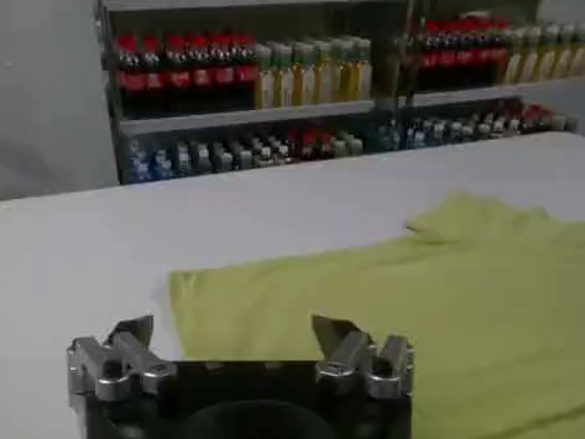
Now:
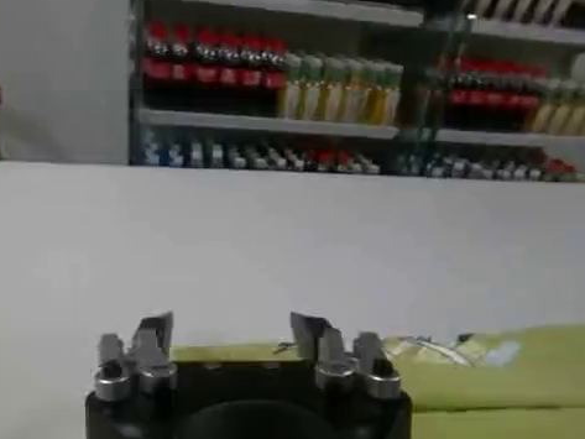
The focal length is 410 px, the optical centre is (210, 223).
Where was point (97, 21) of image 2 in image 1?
[65, 41]
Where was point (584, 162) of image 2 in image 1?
[561, 104]
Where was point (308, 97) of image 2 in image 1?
[282, 84]
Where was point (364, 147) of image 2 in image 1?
[345, 123]
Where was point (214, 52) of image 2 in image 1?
[185, 55]
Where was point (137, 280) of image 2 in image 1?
[142, 297]
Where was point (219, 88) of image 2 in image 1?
[195, 90]
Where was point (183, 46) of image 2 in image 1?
[154, 54]
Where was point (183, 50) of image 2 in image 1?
[154, 58]
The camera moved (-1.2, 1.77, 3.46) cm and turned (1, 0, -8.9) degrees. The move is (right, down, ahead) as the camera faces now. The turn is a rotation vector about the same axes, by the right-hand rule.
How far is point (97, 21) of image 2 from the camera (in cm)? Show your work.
Same point in image 1: (65, 41)
Lens distortion: small
Corrected for the turn = (65, 41) rotated by (-1, 0, 8.9) degrees = (95, 29)
Shift in y = 29 - 21 = 8 px, too small to triangulate
Depth ~ 164.6 cm
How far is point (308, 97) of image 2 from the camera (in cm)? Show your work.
Same point in image 1: (282, 84)
Lens distortion: small
Corrected for the turn = (282, 84) rotated by (-1, 0, 8.9) degrees = (302, 105)
Shift in y = 105 - 97 = 8 px, too small to triangulate
Depth ~ 134.2 cm
